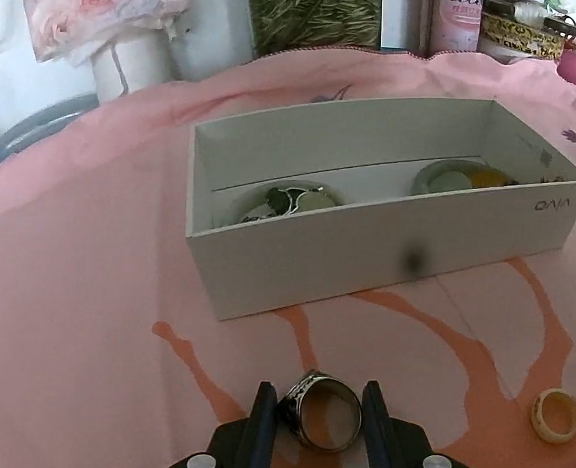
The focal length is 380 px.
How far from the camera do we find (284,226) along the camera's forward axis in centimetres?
12.5

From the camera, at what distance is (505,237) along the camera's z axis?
0.494ft

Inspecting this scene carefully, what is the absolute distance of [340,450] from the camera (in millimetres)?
106

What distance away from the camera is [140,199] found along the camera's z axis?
21.8 cm

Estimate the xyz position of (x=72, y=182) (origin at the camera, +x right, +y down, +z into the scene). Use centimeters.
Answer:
(-16.2, -4.5, 24.9)

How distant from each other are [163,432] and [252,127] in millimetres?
153

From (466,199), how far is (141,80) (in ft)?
0.888

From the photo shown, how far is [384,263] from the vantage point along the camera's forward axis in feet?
0.480

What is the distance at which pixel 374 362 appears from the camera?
131 millimetres

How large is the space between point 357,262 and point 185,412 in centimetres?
8.6

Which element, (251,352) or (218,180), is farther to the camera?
(218,180)

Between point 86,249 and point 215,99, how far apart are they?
0.464ft

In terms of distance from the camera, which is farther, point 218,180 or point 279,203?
point 218,180

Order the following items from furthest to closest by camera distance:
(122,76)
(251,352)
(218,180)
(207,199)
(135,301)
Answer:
1. (122,76)
2. (218,180)
3. (207,199)
4. (135,301)
5. (251,352)

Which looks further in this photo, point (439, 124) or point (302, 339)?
point (439, 124)

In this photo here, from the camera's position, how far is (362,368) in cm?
13.0

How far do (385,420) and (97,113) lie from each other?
11.65 inches

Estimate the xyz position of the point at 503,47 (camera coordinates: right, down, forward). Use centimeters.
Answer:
(22.3, -21.4, 32.4)

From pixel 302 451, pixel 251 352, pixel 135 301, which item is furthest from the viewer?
pixel 135 301

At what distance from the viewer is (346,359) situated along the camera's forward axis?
0.133m

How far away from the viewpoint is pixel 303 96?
291 millimetres

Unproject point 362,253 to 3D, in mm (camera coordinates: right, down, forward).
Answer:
(28, 7, 141)

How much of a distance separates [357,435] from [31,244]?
22.1 centimetres
